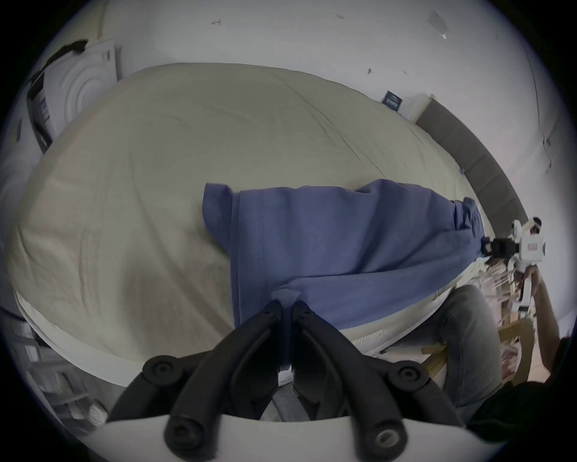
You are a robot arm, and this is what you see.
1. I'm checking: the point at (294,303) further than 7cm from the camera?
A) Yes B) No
A
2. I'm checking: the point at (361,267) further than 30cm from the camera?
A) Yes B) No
B
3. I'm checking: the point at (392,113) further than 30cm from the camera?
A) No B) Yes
B
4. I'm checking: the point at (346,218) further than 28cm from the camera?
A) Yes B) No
B
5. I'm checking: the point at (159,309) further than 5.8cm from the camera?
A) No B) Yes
B
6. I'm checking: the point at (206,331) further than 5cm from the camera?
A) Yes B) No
A
